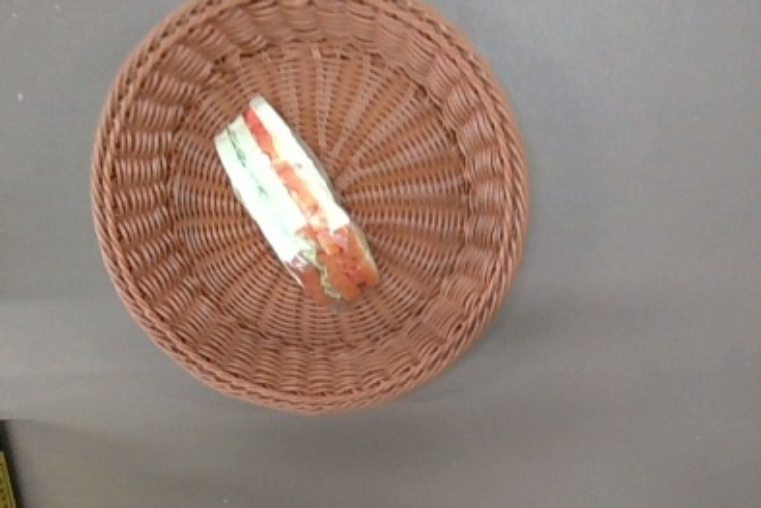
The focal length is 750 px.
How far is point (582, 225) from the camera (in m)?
0.560
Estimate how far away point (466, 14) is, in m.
0.522
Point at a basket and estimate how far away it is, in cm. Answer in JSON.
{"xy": [394, 103], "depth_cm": 52.9}
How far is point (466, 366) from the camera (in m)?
0.591
